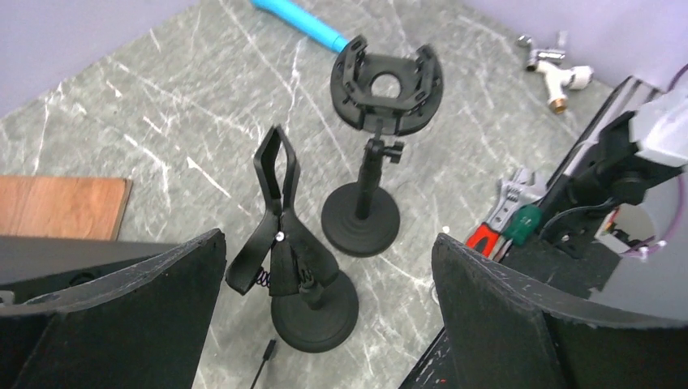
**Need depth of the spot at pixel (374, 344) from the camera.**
Approximately 429 mm.

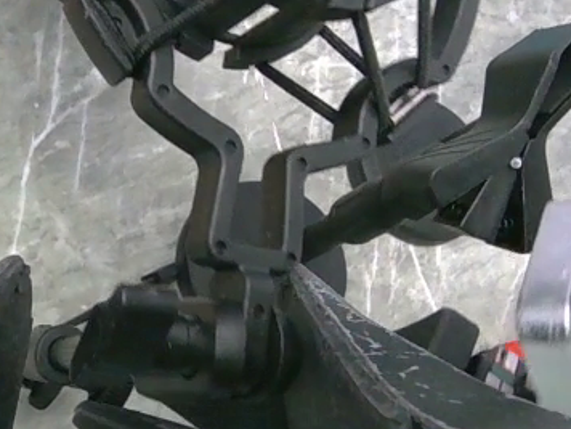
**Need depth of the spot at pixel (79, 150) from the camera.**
Approximately 407 mm.

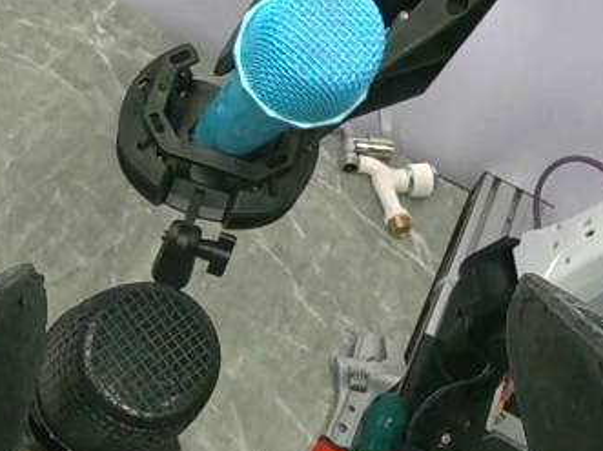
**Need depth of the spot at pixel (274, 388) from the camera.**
Approximately 677 mm.

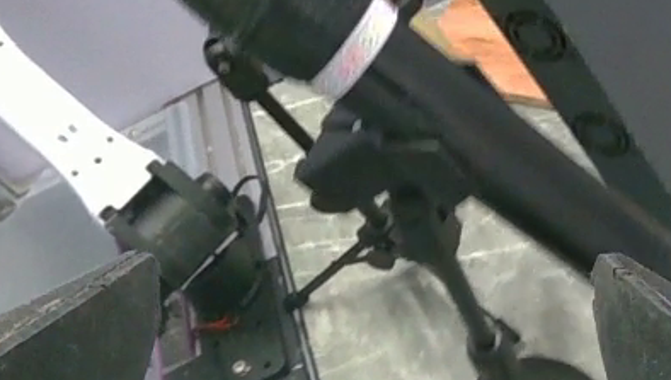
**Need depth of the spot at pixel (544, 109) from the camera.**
Approximately 651 mm.

